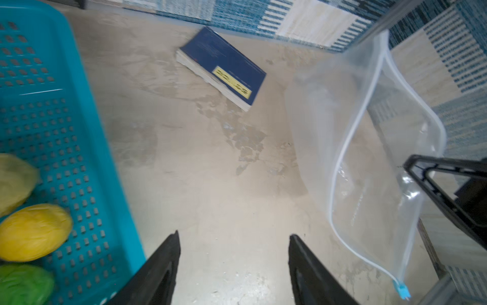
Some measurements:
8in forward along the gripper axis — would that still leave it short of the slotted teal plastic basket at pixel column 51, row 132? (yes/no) No.
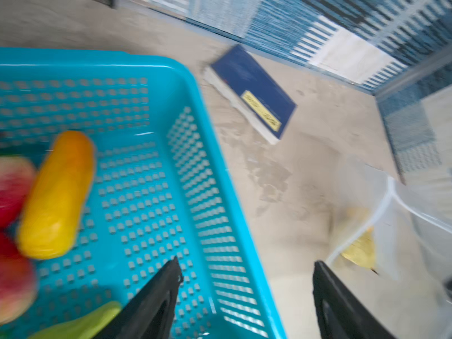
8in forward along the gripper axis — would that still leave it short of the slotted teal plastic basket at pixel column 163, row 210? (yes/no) No.
